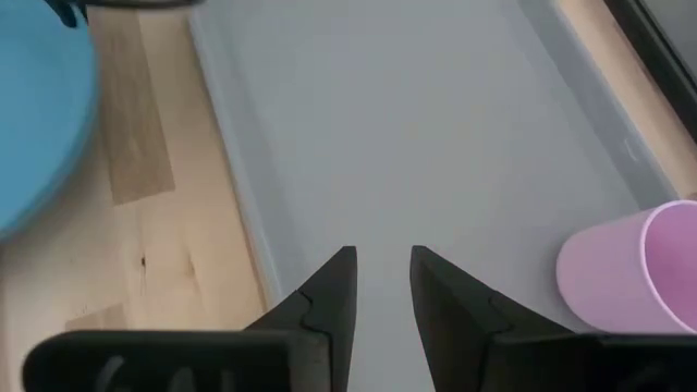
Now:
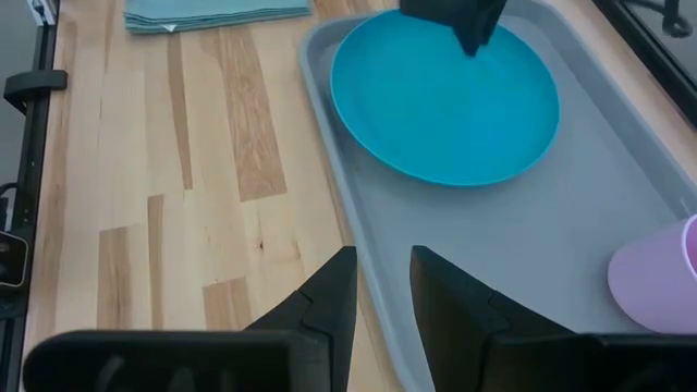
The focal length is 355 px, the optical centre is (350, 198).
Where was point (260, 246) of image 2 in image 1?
[142, 262]
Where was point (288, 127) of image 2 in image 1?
[176, 102]
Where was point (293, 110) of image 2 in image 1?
[183, 78]
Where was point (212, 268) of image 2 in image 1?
[78, 296]
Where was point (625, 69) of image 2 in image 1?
[588, 15]
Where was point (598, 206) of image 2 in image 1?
[550, 185]
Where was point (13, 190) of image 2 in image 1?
out of view
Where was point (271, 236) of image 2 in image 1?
[156, 248]
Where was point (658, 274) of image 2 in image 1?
[610, 278]
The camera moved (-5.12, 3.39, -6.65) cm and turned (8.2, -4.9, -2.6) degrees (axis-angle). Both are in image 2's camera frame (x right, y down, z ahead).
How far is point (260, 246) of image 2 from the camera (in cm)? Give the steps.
In image 1: (142, 262)
Lens distortion: small
Corrected for the turn = (142, 262) rotated by (-8.2, 4.9, 2.6) degrees = (171, 303)
Disparity in x = 171 − 260 = -89 px
Pixels from centre = 171 − 350 = -179 px
Depth = (focal length × move right − pixels from centre × move ahead) ÷ disparity = (355 × (-5.12) − (-179) × (-6.65)) ÷ (-89) = (-1817.6 − 1190.35) ÷ (-89) = -3007.95 ÷ (-89) = 33.8 cm
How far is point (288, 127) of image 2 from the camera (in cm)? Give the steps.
In image 1: (176, 102)
Lens distortion: small
Corrected for the turn = (176, 102) rotated by (-8.2, 4.9, 2.6) degrees = (220, 151)
Disparity in x = 220 − 288 = -68 px
Pixels from centre = 220 − 350 = -130 px
Depth = (focal length × move right − pixels from centre × move ahead) ÷ disparity = (355 × (-5.12) − (-130) × (-6.65)) ÷ (-68) = (-1817.6 − 864.5) ÷ (-68) = -2682.1 ÷ (-68) = 39.4 cm
